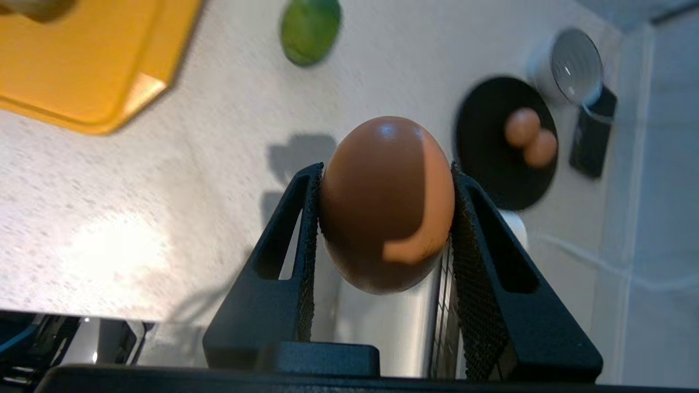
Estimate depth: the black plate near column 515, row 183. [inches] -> 20.4 in.
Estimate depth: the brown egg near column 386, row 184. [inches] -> 3.7 in.
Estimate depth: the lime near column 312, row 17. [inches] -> 14.1 in.
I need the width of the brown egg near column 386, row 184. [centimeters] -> 3.9 cm.
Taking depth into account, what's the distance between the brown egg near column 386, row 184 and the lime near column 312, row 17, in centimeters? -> 32.3 cm.
